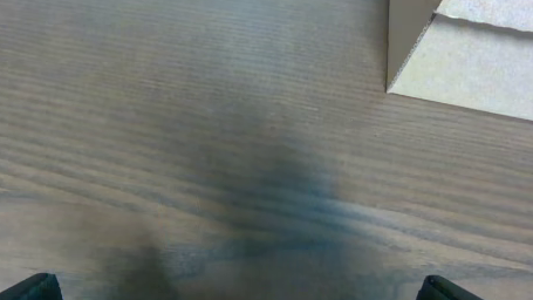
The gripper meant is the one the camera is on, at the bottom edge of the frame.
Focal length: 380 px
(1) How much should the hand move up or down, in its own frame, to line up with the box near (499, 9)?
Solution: up by 0.059 m
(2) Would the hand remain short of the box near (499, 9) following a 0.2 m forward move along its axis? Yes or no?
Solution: no
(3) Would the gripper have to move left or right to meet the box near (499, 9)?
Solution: right
